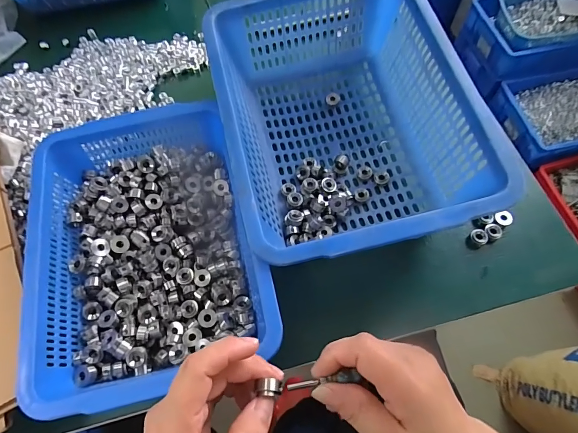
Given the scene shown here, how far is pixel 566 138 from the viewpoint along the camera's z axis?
4.305ft

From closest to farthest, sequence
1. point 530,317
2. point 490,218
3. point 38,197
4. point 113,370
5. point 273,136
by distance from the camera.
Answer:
1. point 113,370
2. point 38,197
3. point 490,218
4. point 273,136
5. point 530,317

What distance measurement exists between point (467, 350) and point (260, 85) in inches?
61.06

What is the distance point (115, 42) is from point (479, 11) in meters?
1.41

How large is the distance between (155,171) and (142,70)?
0.773 feet

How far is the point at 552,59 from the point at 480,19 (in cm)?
30.4

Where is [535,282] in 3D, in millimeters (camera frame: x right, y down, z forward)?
(295, 80, 434)

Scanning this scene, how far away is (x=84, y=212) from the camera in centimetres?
40.7

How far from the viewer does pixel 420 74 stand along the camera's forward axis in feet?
1.50

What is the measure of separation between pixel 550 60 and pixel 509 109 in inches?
9.03

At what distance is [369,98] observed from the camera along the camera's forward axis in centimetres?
53.3

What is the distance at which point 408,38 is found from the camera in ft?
1.55

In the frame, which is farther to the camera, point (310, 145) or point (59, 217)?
point (310, 145)

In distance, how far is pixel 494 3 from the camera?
4.540 feet

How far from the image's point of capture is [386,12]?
0.50m

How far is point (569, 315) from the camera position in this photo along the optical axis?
1206 mm

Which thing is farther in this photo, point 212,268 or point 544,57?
point 544,57

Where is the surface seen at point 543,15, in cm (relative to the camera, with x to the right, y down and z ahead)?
(96.8, -76.6, 140.6)

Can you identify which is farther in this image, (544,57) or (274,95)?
(544,57)

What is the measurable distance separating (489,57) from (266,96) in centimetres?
125.6

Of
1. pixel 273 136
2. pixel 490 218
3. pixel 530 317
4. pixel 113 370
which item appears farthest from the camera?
pixel 530 317

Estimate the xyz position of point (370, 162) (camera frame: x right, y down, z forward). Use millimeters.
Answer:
(110, -73, 495)

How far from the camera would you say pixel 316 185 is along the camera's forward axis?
0.46 m
